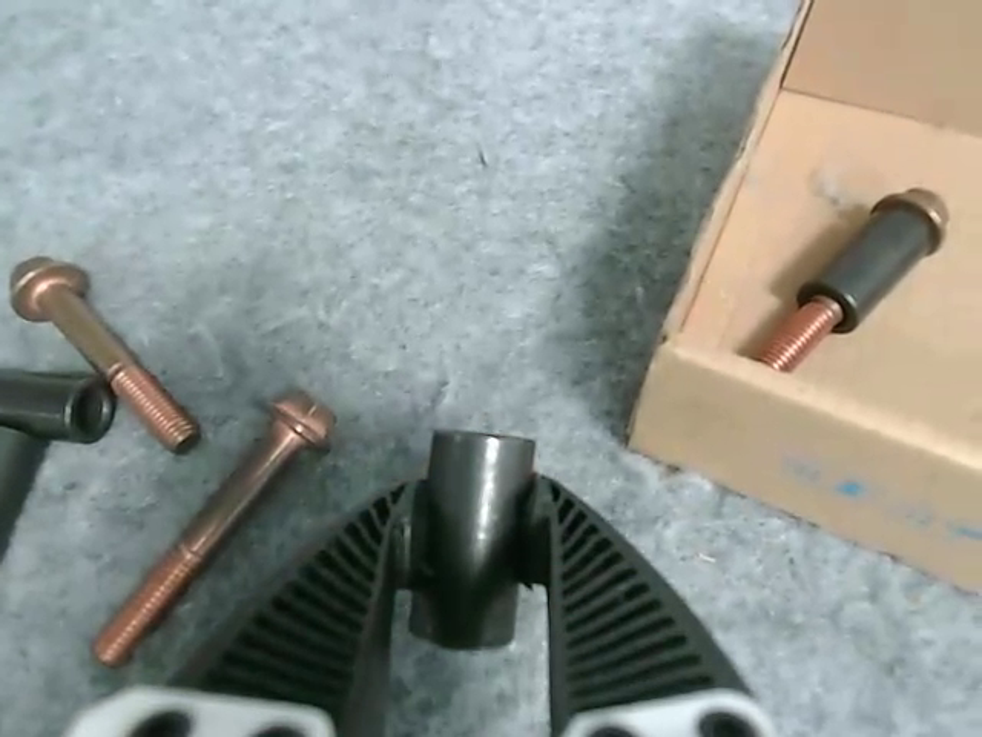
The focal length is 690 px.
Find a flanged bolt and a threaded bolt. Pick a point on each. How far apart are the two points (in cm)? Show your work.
Flanged bolt: pixel (906, 229), depth: about 18.3 cm
Threaded bolt: pixel (49, 287), depth: about 19.4 cm
Gap in the image plane: about 23.3 cm
Depth gap = 19.4 - 18.3 = 1.1 cm
Total distance = sqrt(gap in the image plane^2 + depth gap^2) = sqrt(23.3^2 + 1.1^2) = 23.3 cm
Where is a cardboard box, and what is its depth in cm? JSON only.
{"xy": [861, 441], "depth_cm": 12.6}
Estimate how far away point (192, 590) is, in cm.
16.3
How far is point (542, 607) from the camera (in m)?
0.16
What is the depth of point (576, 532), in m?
0.11
